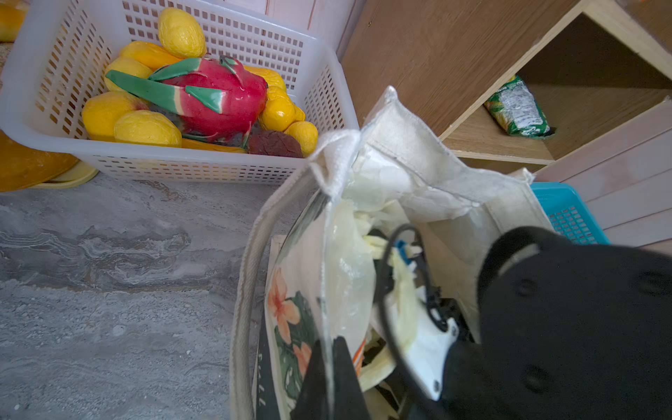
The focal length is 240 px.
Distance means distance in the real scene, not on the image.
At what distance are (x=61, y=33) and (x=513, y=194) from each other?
0.45m

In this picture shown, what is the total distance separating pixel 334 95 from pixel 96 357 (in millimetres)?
419

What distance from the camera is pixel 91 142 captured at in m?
0.20

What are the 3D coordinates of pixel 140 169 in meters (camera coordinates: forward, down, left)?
(0.269, -0.050, 0.216)

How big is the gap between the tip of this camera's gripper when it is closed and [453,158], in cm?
12.6

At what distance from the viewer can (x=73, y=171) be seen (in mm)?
274

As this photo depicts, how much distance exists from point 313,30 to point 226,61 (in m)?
0.23

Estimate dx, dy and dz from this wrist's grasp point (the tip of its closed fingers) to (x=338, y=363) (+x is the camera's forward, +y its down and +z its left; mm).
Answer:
(-18, -6, -4)

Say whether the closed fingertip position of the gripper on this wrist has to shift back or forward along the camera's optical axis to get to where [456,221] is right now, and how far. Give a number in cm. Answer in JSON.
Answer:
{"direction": "forward", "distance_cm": 10.6}

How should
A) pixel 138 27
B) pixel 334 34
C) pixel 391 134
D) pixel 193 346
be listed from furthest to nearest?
1. pixel 334 34
2. pixel 138 27
3. pixel 193 346
4. pixel 391 134

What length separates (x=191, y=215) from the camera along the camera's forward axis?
0.31 metres

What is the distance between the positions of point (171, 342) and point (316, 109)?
1.238 ft

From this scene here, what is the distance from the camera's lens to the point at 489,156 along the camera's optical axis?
1.092 feet

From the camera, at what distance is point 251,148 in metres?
0.31

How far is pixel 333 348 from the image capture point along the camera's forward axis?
3.37 inches

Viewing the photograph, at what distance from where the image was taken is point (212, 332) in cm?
26.9

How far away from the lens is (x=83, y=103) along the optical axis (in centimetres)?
26.6

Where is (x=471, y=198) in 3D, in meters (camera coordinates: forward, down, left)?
(0.177, -0.013, -0.107)

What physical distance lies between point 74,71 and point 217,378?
1.161 ft

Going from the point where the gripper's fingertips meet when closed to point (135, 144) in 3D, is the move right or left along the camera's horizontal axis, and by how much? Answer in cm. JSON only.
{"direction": "left", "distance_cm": 17.7}

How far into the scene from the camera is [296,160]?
11.12 inches

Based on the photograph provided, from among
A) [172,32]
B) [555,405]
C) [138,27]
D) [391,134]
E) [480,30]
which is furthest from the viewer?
[138,27]

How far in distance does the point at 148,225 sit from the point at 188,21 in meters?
0.26

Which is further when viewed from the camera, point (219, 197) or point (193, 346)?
point (219, 197)

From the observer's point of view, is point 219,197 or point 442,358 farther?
point 219,197

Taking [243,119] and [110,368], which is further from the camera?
[243,119]

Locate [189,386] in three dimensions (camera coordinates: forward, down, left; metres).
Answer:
(0.244, 0.165, 0.145)
